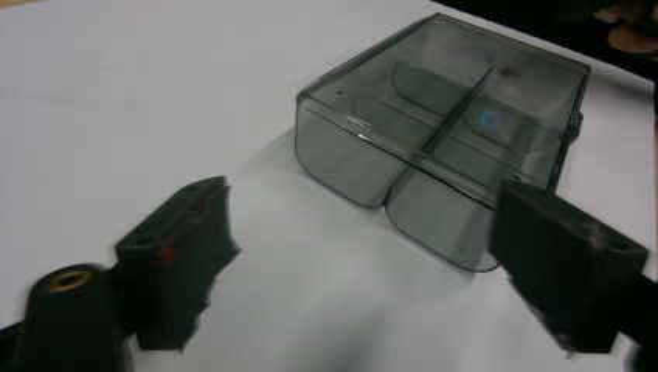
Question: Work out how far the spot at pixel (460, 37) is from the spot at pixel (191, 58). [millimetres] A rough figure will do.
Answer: roughly 218 millimeters

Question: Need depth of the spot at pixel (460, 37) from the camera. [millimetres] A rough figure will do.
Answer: roughly 271 millimeters

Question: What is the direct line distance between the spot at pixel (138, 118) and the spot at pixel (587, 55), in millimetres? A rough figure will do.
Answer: roughly 477 millimeters

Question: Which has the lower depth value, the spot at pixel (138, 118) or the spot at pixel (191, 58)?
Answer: the spot at pixel (138, 118)

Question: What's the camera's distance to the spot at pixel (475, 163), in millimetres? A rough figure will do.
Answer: roughly 220 millimeters

